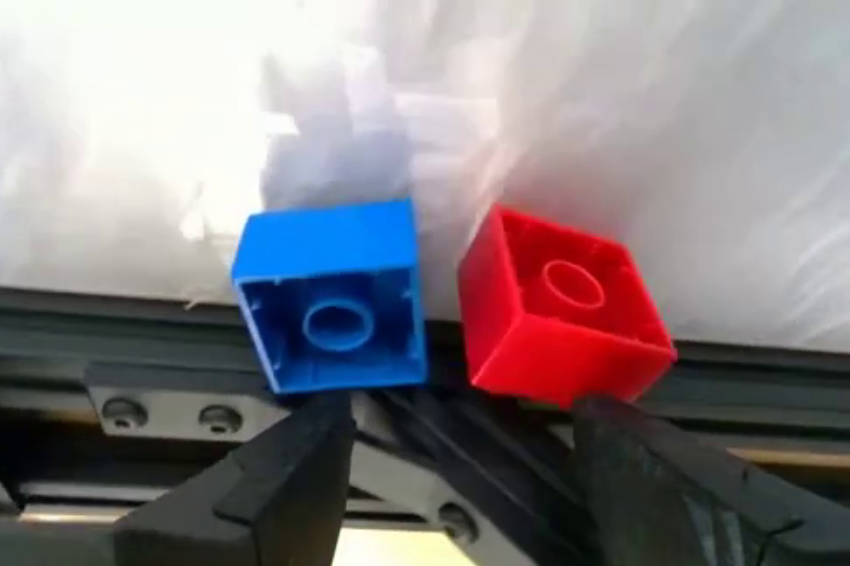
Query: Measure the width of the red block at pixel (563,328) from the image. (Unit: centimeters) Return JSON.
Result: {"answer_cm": 4.0}
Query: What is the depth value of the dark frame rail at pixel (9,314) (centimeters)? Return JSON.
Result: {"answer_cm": 11.4}
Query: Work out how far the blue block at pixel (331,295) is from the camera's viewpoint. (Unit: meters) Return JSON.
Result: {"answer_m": 0.092}
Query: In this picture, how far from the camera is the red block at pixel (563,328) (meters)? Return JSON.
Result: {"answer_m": 0.084}
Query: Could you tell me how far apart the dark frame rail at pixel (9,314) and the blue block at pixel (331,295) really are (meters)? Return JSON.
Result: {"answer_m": 0.072}
